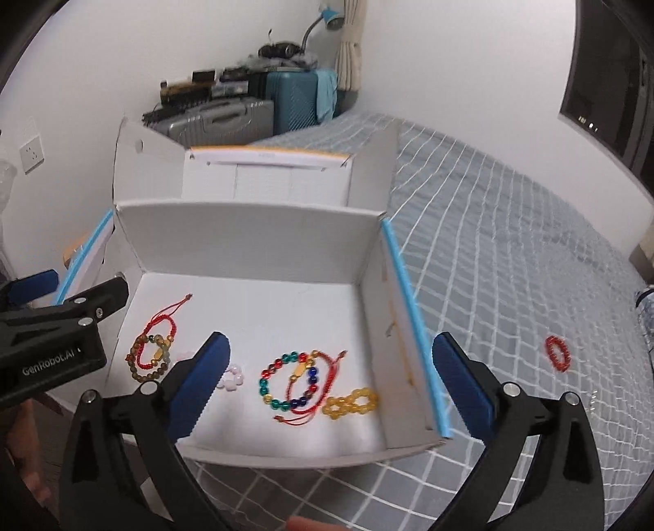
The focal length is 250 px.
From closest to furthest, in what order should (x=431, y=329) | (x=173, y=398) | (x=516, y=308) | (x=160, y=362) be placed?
(x=173, y=398) → (x=160, y=362) → (x=431, y=329) → (x=516, y=308)

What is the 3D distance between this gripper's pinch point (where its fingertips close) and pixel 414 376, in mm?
90

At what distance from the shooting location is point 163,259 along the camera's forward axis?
0.287 meters

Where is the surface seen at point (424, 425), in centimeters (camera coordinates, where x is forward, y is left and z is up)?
(14.8, -6.6, -11.5)

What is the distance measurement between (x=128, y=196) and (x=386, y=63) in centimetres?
120.5

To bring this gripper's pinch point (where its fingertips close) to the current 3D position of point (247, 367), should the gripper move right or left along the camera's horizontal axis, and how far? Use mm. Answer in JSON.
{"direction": "left", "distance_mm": 95}

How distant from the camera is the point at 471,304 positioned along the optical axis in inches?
14.16

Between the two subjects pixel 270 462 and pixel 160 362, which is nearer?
pixel 270 462

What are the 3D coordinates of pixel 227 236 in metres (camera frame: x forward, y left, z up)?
(0.273, 0.124, 0.035)

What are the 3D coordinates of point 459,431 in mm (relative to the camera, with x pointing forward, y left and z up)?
(220, -146, -192)

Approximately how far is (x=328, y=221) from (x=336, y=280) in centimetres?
9.9

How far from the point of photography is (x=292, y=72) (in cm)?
75.5

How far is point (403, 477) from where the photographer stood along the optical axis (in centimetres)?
17.8

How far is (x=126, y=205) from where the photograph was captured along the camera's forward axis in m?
0.220

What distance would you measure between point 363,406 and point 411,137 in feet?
3.318

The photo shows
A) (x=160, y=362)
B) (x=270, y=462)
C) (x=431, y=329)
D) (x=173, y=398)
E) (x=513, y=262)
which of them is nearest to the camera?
(x=173, y=398)

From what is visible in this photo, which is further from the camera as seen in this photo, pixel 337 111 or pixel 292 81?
pixel 337 111

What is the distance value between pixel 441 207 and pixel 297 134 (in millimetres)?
567

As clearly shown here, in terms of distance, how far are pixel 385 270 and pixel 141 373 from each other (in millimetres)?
301

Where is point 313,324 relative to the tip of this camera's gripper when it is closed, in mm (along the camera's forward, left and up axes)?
(169, 26, -34)

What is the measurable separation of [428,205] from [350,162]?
0.824ft

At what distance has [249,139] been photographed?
2.536 feet

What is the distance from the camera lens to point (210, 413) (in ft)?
0.660

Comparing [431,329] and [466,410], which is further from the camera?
[431,329]

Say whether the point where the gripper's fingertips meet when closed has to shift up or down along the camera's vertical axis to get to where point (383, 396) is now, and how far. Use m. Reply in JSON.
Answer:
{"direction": "down", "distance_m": 0.096}

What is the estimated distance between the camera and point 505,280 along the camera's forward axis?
0.432 m

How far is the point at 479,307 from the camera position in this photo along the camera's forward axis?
359mm
